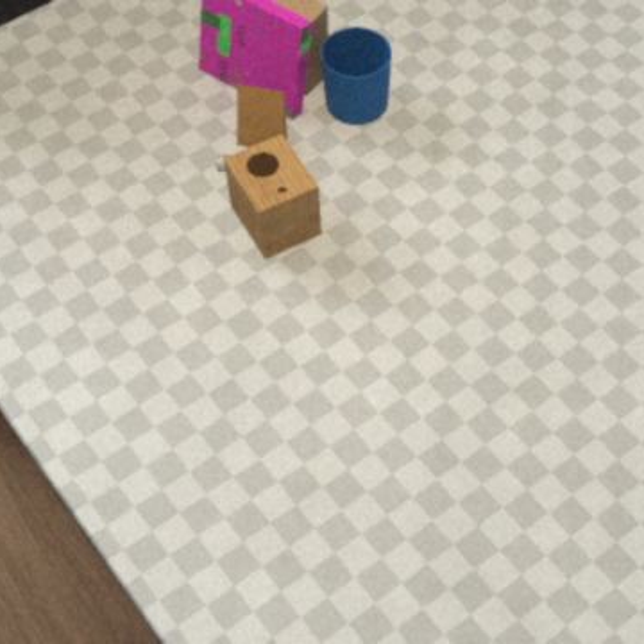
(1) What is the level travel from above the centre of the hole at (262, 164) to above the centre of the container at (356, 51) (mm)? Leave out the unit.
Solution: 147
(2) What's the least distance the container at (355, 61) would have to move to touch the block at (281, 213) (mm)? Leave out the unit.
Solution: 81
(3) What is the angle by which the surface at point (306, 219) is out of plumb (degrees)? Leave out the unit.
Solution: 0
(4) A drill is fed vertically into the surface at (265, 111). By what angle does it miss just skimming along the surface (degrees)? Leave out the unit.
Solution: 19
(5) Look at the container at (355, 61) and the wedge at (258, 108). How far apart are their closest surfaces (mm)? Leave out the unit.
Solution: 43
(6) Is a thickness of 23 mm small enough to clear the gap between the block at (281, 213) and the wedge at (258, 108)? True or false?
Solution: True
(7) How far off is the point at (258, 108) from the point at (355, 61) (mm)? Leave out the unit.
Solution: 109
